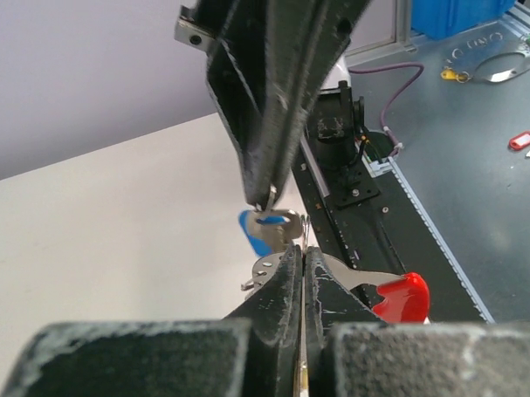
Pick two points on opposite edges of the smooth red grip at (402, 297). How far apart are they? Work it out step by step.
Physical span: about 2.1 cm
Endpoints: (384, 297), (430, 297)
Span in the image = 430 - 384 = 46 px
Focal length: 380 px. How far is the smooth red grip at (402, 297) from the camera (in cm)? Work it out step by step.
Distance = focal length * physical span / span in the image = 380 * 2.1 / 46 = 17.3 cm
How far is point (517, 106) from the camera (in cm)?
64.7
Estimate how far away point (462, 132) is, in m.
0.629
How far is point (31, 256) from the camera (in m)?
0.622
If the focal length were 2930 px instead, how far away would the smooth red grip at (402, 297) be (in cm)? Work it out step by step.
Distance = focal length * physical span / span in the image = 2930 * 2.1 / 46 = 133.8 cm
